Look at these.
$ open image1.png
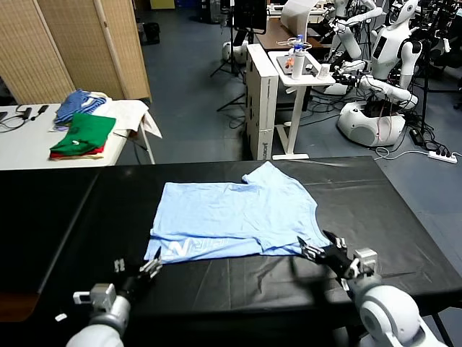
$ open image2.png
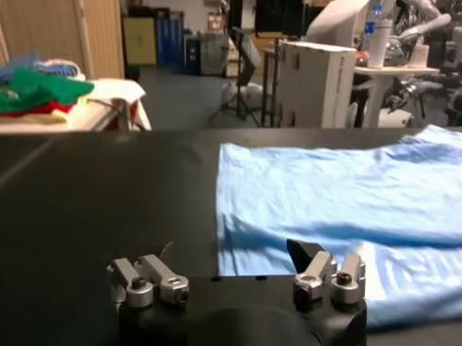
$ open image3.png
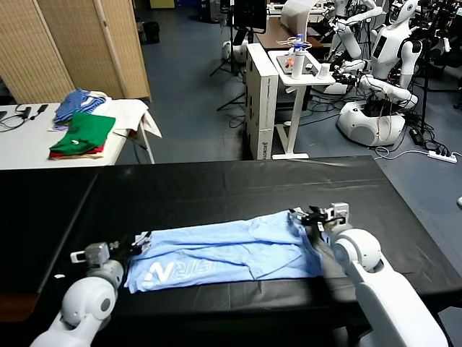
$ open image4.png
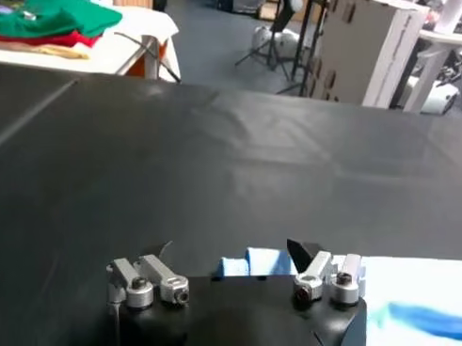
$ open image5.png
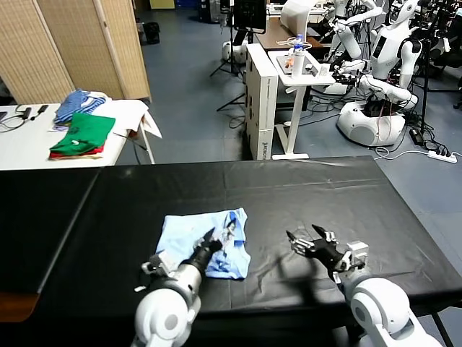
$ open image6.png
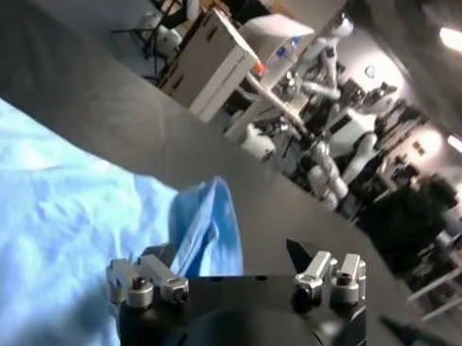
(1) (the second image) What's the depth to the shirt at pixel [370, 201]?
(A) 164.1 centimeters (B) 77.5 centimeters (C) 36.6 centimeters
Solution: C
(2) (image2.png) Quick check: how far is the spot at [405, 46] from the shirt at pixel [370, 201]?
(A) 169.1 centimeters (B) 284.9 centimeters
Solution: B
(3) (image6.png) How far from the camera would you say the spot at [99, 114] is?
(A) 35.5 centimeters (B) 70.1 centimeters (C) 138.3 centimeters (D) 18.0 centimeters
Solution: A
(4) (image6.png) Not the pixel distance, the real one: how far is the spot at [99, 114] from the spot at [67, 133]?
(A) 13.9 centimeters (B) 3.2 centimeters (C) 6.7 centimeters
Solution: C
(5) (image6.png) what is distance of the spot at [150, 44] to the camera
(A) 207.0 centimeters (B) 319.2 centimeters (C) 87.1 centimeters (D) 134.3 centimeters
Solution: B
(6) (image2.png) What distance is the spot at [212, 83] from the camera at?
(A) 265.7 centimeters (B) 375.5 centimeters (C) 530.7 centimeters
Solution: C
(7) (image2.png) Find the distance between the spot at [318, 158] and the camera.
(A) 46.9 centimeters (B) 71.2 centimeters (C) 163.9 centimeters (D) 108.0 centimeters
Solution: A
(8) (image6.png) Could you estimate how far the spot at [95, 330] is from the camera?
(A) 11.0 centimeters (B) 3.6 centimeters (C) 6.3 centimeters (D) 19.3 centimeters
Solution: D
